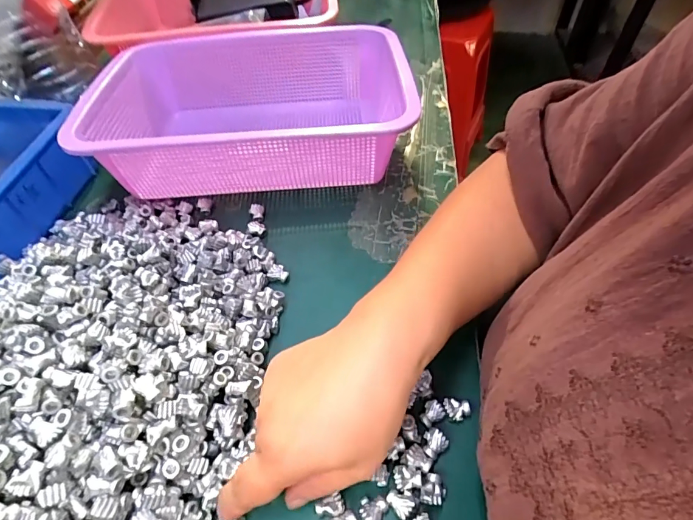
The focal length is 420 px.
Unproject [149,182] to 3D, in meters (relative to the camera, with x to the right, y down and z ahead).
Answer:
(-0.178, -0.070, 0.377)

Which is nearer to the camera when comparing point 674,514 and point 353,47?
point 674,514

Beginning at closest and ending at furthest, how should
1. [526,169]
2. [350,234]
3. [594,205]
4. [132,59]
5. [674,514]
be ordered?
[674,514] < [594,205] < [526,169] < [350,234] < [132,59]

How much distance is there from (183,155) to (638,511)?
1.160ft

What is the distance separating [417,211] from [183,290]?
0.218 metres

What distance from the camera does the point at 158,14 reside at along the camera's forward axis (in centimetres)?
59.0

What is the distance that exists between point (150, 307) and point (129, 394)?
56 mm

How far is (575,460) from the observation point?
0.567 ft

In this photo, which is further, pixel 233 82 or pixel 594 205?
pixel 233 82

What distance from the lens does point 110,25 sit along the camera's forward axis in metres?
0.548

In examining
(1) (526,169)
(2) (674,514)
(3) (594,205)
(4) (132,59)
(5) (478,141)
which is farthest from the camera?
(5) (478,141)

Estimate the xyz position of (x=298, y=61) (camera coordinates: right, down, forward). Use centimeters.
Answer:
(-5.5, -23.1, 48.4)

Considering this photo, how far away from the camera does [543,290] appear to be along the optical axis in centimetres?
22.8

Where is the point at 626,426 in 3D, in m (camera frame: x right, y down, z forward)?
(0.107, 0.064, 0.160)

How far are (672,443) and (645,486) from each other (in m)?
0.019

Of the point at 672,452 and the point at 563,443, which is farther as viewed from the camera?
the point at 563,443

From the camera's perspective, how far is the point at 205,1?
0.537 m

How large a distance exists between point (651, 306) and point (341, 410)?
0.140 metres

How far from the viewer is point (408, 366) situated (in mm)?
218

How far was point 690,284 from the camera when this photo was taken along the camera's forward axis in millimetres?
156

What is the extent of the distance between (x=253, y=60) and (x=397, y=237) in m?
0.279

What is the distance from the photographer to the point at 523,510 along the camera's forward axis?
19.7 centimetres

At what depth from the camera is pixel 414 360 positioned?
0.721 ft
